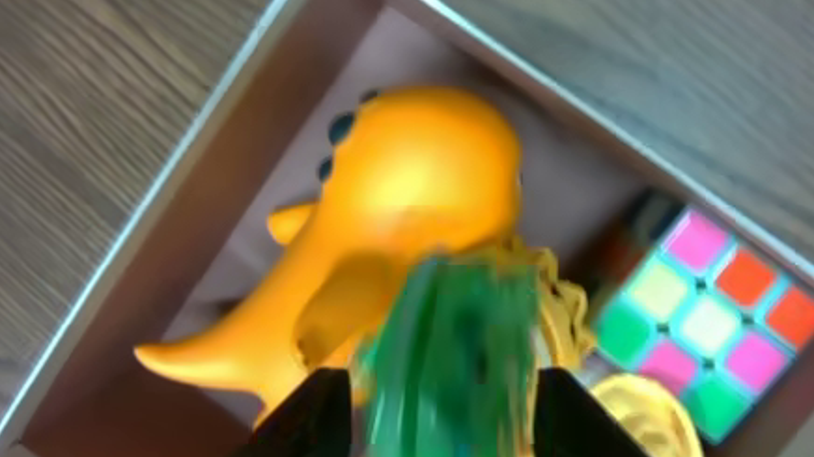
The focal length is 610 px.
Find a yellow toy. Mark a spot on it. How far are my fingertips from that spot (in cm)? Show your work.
Where the fingertips would meet: pixel (429, 402), depth: about 9.5 cm
Yellow toy: pixel (419, 200), depth: about 19.4 cm
Ahead = object depth - fingertip depth = 19.4 - 9.5 = 9.9 cm
Right of the fingertips: about -0.4 cm
Down from the fingertips: about -2.8 cm
Straight-line distance = sqrt(ahead^2 + right^2 + down^2) = sqrt(9.9^2 + (-0.4)^2 + (-2.8)^2) = 10.3 cm
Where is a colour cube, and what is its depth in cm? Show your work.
Location: (708, 321)
Opposite edges: (635, 267), (774, 380)
Apparent size = sqrt((774 - 635)^2 + (380 - 267)^2) = 179 px
Actual size: about 5.6 cm
Distance = focal length * actual size / apparent size = 610 * 5.6 / 179 = 19.1 cm
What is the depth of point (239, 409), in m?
0.269
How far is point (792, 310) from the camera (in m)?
0.186
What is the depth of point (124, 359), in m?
0.233
